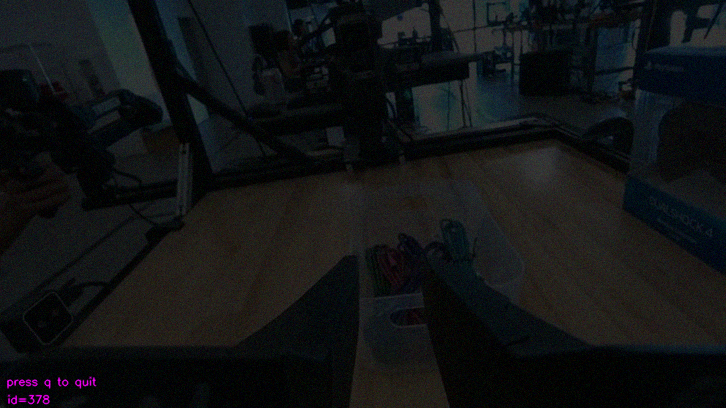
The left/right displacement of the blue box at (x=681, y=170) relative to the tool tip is 31.4 centimeters to the right.
